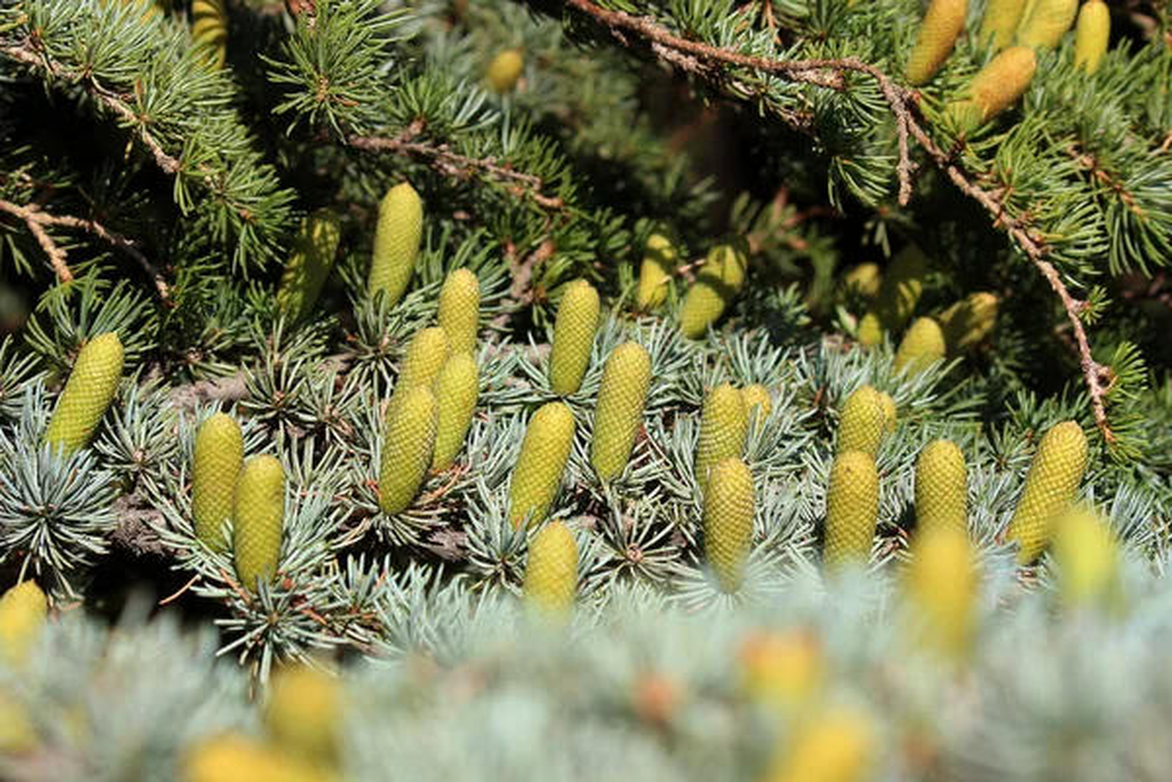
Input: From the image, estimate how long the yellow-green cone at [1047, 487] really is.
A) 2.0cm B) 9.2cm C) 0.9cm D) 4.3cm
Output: D
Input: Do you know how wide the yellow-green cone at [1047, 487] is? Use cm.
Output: 1.5cm
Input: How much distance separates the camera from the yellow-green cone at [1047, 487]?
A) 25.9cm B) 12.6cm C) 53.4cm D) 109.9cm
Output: C
